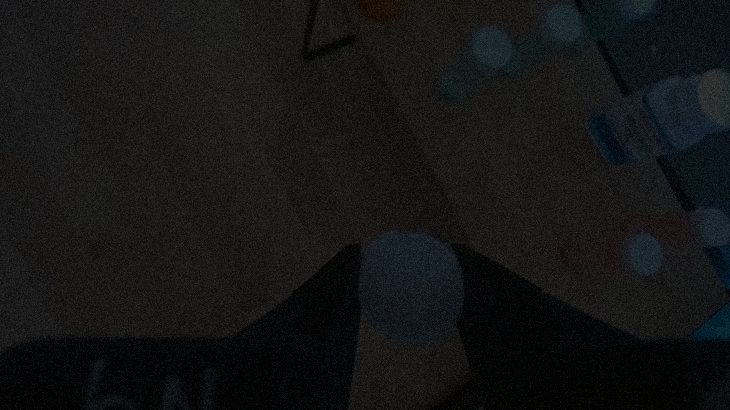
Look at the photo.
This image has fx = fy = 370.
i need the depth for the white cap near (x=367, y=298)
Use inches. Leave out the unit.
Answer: 3.7
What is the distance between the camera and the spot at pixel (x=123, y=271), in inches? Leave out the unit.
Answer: 13.6
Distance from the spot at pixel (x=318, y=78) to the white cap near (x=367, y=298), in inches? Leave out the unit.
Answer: 14.4
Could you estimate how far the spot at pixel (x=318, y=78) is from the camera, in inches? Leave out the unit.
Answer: 16.3
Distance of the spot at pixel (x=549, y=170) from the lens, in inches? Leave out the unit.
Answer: 11.8
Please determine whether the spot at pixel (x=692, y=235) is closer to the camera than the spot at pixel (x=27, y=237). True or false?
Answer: True.
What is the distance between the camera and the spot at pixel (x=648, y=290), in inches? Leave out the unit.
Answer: 12.2
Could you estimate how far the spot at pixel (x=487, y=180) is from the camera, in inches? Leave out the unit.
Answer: 11.2
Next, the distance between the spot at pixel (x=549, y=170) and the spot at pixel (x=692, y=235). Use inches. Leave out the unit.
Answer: 4.1
